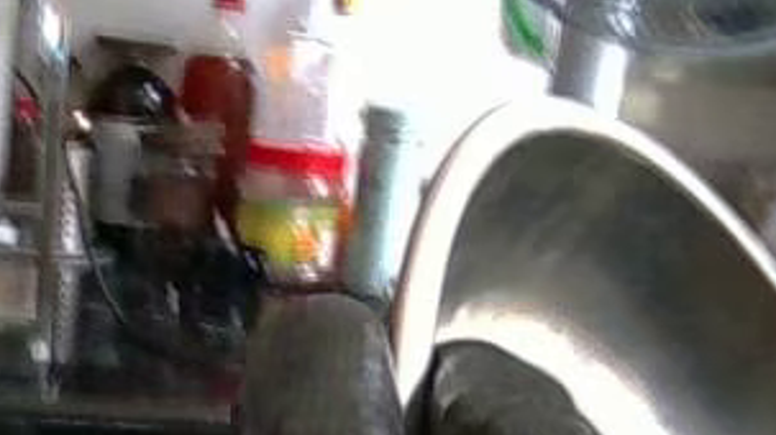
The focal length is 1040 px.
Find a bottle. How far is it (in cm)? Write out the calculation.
Location: (221, 85)
Edge pixels: (183, 102), (252, 102)
Size in pixels = 252 - 183 = 69 px
Physical size: about 6.5 cm
Distance from the camera = focal length * physical size / size in pixels = 1040 * 6.5 / 69 = 98.0 cm
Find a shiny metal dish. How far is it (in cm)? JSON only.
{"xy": [572, 252], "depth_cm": 18.3}
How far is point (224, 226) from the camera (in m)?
0.925
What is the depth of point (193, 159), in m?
0.919
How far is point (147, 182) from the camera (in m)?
0.930
